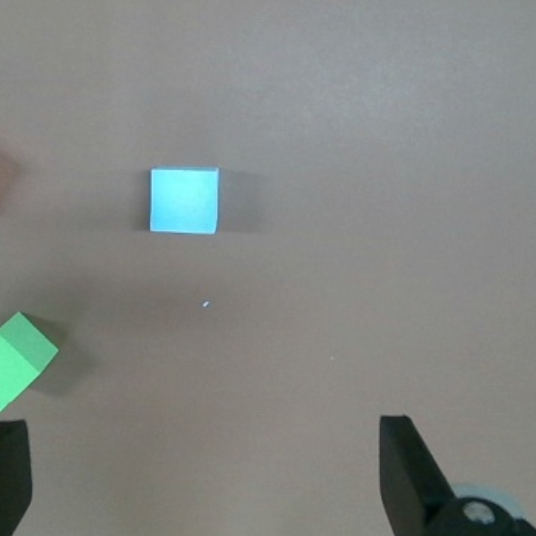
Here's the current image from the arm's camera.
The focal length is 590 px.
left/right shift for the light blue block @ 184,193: 41 mm left
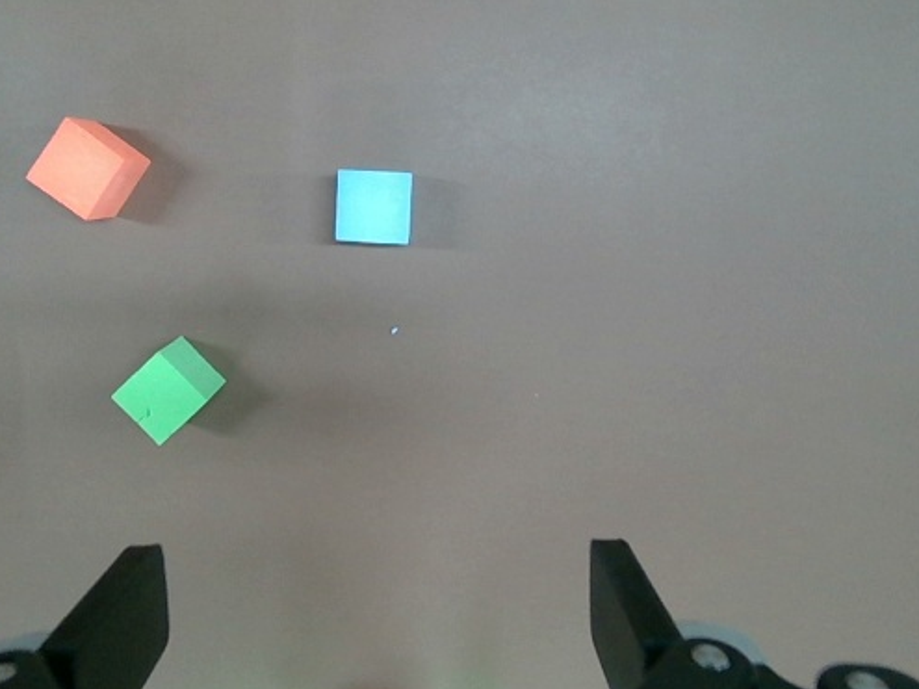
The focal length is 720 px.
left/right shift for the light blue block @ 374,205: 27 mm left
